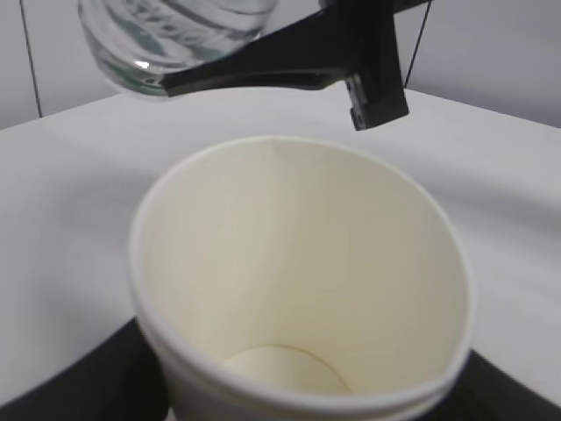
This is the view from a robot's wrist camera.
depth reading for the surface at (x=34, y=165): 32.2 centimetres
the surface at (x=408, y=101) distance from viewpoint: 57.6 centimetres
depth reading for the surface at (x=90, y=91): 45.2 centimetres
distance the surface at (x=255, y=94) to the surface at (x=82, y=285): 35.0 centimetres
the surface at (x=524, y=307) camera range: 25.2 centimetres
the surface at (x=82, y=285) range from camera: 22.6 centimetres
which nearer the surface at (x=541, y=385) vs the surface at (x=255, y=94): the surface at (x=541, y=385)
